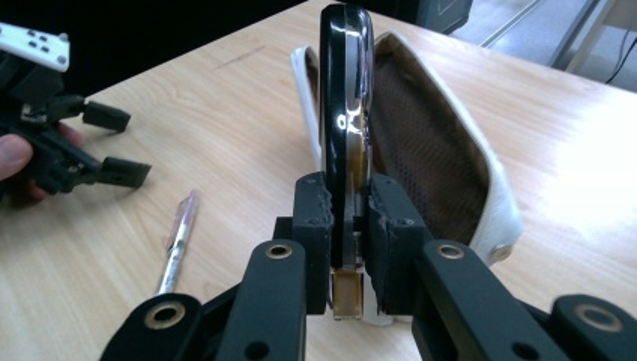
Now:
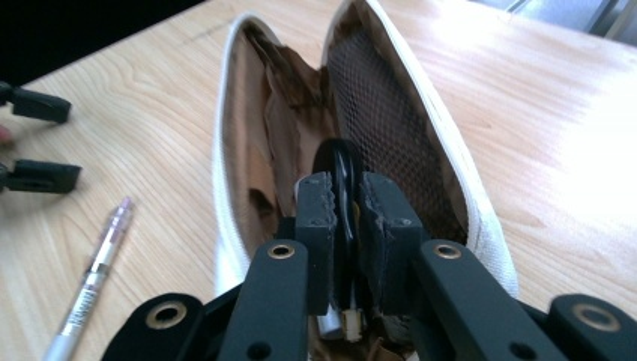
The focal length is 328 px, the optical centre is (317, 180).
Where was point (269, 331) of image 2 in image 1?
on the gripper
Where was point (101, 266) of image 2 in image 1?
[181, 242]
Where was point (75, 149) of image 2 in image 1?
[137, 153]
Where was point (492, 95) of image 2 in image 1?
[482, 113]
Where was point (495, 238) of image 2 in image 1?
[506, 187]
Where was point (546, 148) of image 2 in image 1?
[526, 152]
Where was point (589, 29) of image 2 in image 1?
[552, 63]
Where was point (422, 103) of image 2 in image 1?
[453, 107]
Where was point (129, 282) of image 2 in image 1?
[205, 256]
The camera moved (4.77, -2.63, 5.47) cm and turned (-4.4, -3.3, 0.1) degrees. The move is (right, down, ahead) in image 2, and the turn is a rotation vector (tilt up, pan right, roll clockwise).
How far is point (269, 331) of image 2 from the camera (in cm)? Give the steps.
Match in image 1: it moves with the camera, so can't triangulate
Depth by eye ≈ 5.0 cm
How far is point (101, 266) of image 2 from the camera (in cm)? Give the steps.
Match in image 1: (181, 242)
Lens distortion: small
Corrected for the turn = (181, 242) rotated by (4.4, 3.3, -0.1) degrees = (204, 215)
Parallax in x = 204 - 101 = 103 px
Pixels from centre = 204 - 317 = -113 px
Depth = (focal length * move right - pixels from centre * move ahead) / parallax = (328 * 4.77 - (-113) * 5.47) / 103 = (1564.56 - (-618.11)) / 103 = 2182.67 / 103 = 21.2 cm
